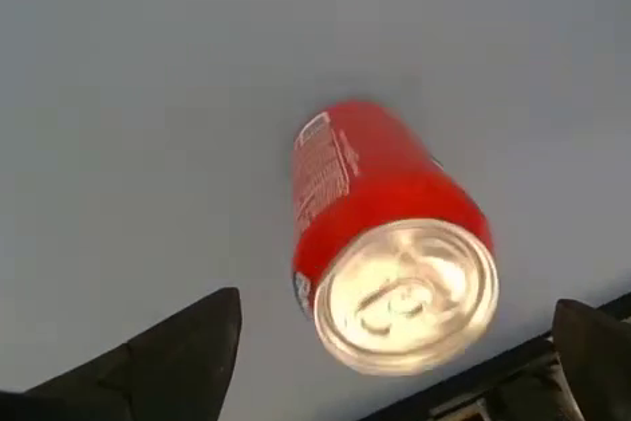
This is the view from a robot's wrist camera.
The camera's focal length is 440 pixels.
Fingertips: closer than 2 centimetres to the red can @ (385, 290)?
Answer: Yep
